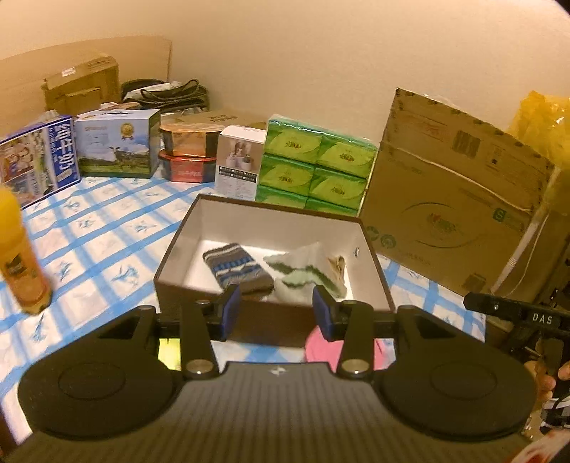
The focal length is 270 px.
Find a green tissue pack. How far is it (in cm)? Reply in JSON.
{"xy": [333, 187], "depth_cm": 63.6}
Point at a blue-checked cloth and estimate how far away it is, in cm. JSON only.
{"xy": [102, 237], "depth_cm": 51.9}
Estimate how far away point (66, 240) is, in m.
0.480
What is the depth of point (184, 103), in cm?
124.6
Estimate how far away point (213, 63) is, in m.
1.311
